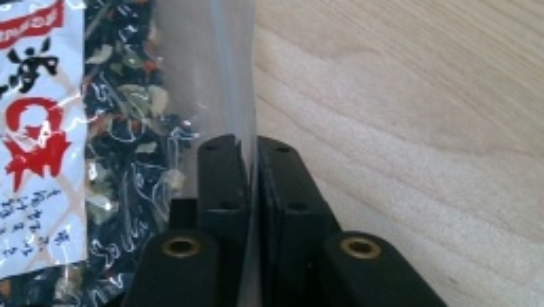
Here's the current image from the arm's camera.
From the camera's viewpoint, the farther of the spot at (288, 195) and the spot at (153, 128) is the spot at (153, 128).
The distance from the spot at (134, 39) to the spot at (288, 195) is 9.0 cm.
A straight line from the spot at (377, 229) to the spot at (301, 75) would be 5.5 cm long.
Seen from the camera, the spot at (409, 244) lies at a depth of 13.2 cm.
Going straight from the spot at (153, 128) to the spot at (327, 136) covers 5.3 cm.
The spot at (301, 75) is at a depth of 15.4 cm.
